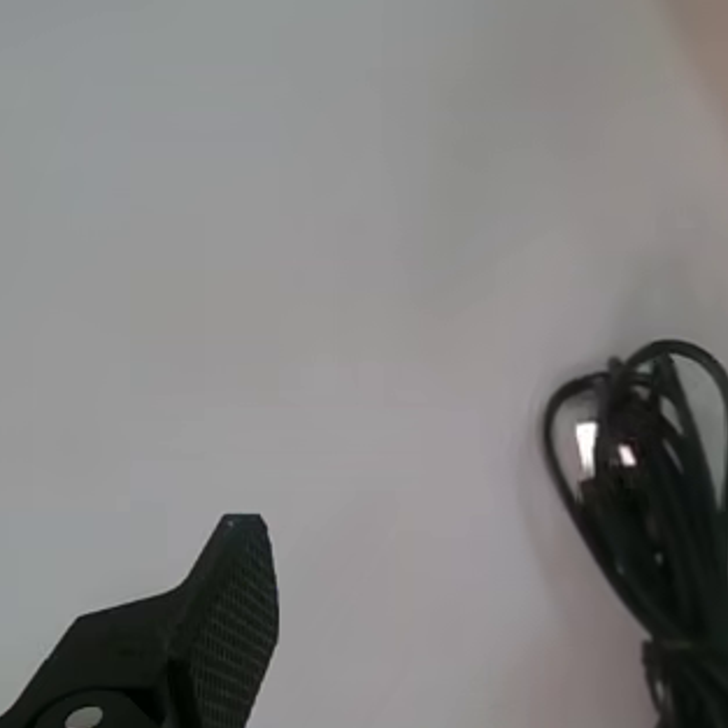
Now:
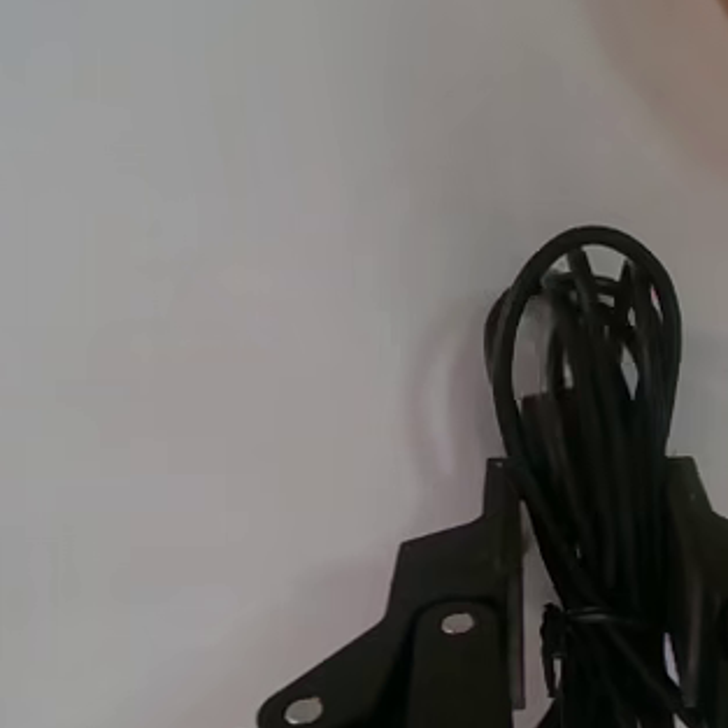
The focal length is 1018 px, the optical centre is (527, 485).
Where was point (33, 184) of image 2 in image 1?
[325, 276]
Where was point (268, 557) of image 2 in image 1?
[476, 569]
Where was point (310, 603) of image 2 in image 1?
[505, 608]
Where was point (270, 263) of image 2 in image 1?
[490, 346]
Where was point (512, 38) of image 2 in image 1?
[677, 184]
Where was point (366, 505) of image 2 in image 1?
[550, 536]
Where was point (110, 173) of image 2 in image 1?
[379, 271]
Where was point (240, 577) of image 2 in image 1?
[455, 583]
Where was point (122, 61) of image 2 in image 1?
[391, 189]
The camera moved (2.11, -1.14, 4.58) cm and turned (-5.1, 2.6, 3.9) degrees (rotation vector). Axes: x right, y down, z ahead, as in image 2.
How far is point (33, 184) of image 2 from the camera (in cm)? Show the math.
Match in image 1: (325, 276)
Lens distortion: small
Corrected for the turn = (325, 276) rotated by (5.1, -2.6, -3.9) degrees = (254, 193)
Shift in x = 254 − 33 = 221 px
Pixels from centre = 254 − 527 = -273 px
Depth = (focal length × move right − pixels from centre × move ahead) ÷ shift = (1018 × 2.11 − (-273) × 4.58) ÷ 221 = (2147.98 − (-1250.34)) ÷ 221 = 3398.32 ÷ 221 = 15.4 cm
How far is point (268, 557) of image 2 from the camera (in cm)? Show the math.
Match in image 1: (476, 569)
Lens distortion: small
Corrected for the turn = (476, 569) rotated by (5.1, -2.6, -3.9) degrees = (433, 483)
Shift in x = 433 − 268 = 165 px
Pixels from centre = 433 − 527 = -94 px
Depth = (focal length × move right − pixels from centre × move ahead) ÷ shift = (1018 × 2.11 − (-94) × 4.58) ÷ 165 = (2147.98 − (-430.52)) ÷ 165 = 2578.5 ÷ 165 = 15.6 cm
